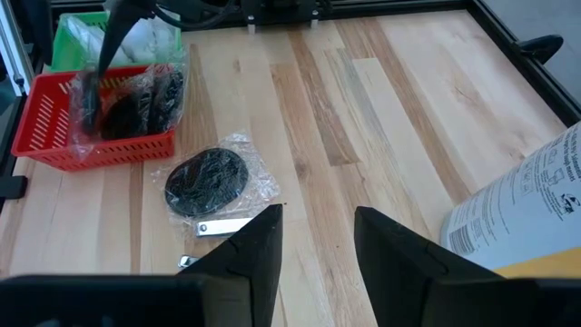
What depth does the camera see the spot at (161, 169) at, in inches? 13.7 inches
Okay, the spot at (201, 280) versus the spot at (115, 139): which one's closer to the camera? the spot at (201, 280)
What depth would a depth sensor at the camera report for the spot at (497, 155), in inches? 15.3 inches
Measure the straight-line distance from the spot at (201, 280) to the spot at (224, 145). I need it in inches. 13.6 inches
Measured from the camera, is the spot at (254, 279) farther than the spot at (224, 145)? no
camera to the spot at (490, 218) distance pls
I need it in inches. 9.7 inches
